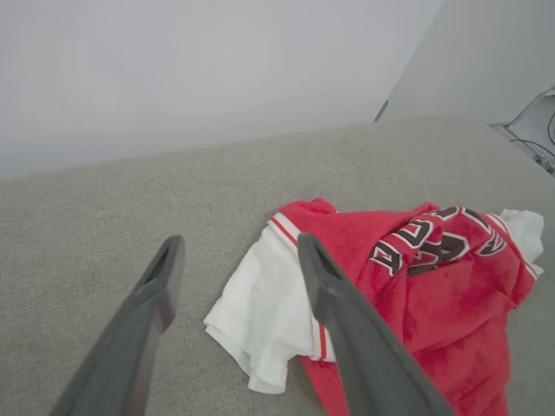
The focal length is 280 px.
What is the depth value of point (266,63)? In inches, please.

18.2 in

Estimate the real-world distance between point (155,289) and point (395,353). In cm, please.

6.0 cm

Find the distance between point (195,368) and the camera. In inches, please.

8.4 in

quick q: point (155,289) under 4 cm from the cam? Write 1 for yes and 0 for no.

0

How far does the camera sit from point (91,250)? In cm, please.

25.3 cm

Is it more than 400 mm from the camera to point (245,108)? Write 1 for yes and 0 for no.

1

